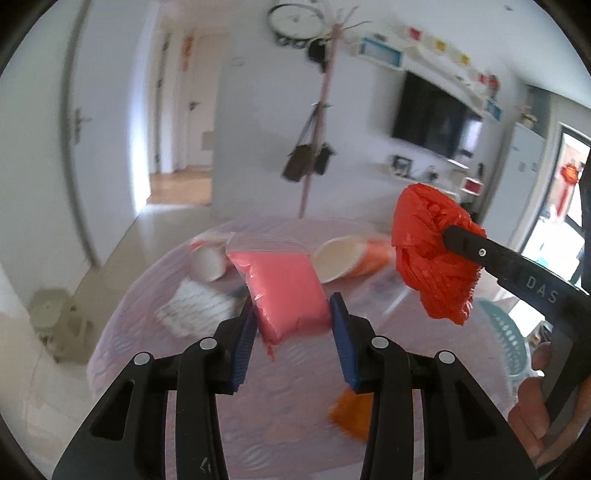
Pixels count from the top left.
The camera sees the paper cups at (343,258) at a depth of 292mm.
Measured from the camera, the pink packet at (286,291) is 113mm away.
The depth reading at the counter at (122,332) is 199mm.
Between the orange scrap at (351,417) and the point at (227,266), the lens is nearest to the orange scrap at (351,417).
